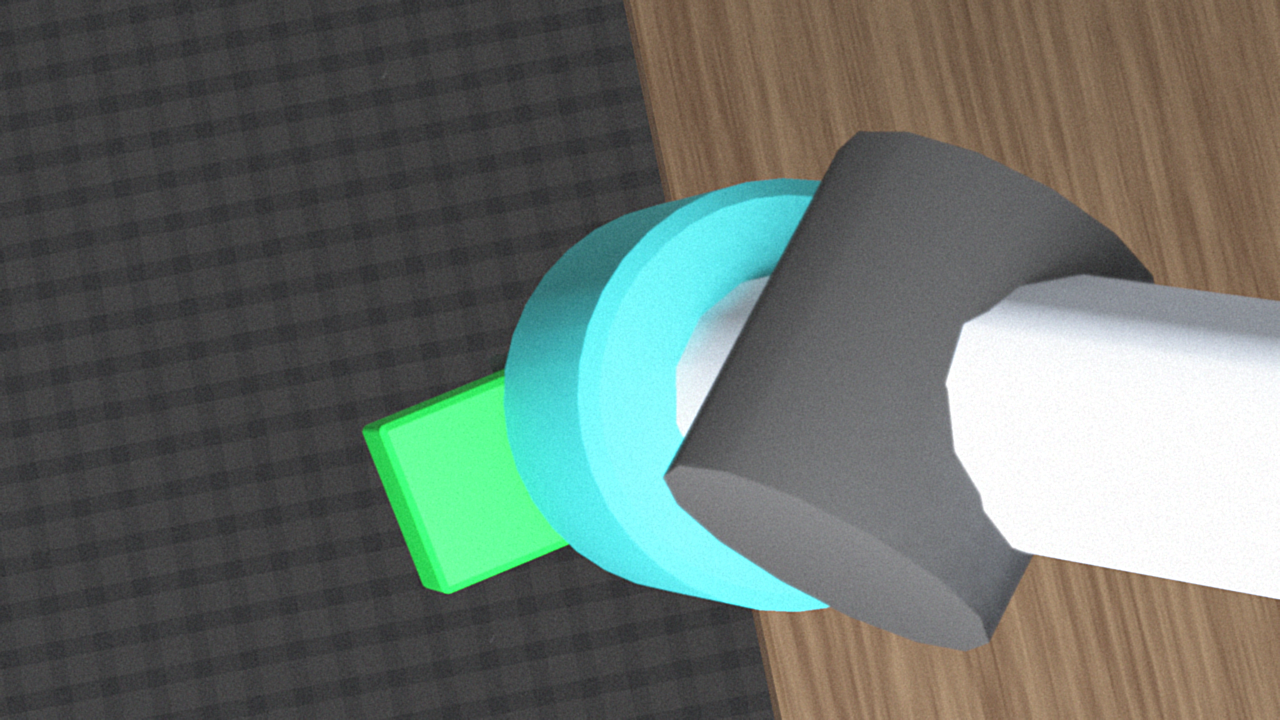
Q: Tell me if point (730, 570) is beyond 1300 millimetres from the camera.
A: No
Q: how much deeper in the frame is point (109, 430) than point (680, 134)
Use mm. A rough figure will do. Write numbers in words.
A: Seven hundred twenty-nine millimetres
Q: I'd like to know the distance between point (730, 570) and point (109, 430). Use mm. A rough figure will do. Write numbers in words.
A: One thousand one hundred eighty millimetres
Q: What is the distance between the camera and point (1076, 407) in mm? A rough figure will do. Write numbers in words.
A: Five hundred twenty-four millimetres
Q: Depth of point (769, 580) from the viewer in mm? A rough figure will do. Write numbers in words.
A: Six hundred thirty millimetres
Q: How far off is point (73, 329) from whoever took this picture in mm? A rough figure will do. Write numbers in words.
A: One thousand seven hundred ninety-three millimetres
